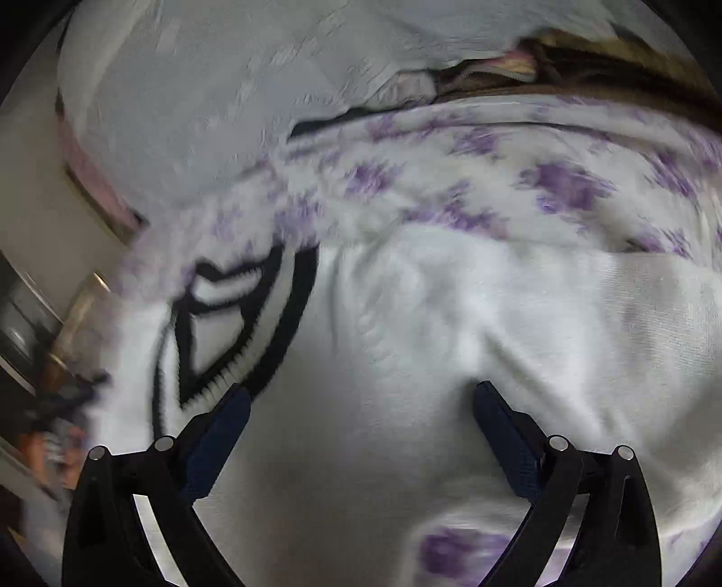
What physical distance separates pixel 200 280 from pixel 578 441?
33.7 cm

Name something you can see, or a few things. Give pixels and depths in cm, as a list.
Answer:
- V-neck (234, 326): 21.1 cm
- sweater (406, 361): 12.5 cm

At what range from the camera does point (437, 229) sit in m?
0.167

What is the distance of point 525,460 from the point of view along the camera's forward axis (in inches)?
2.51

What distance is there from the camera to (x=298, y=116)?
42.7 cm

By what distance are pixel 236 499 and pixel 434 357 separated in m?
0.125

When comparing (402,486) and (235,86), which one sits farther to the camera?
(235,86)

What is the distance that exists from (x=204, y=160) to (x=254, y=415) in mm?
678

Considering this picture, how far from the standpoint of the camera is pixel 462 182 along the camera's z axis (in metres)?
0.176

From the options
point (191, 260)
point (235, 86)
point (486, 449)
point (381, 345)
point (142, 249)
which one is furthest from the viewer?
point (142, 249)

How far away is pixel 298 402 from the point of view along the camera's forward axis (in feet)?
0.445

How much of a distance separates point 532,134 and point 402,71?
0.923 feet

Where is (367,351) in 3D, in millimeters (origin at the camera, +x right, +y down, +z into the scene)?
(3, 22, 136)

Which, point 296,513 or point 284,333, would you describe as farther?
point 284,333

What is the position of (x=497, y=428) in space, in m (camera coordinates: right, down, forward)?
(0.047, 0.042, 0.083)

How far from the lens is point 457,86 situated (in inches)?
11.81

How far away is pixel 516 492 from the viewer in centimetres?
6.5

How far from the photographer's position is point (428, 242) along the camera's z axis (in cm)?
16.1
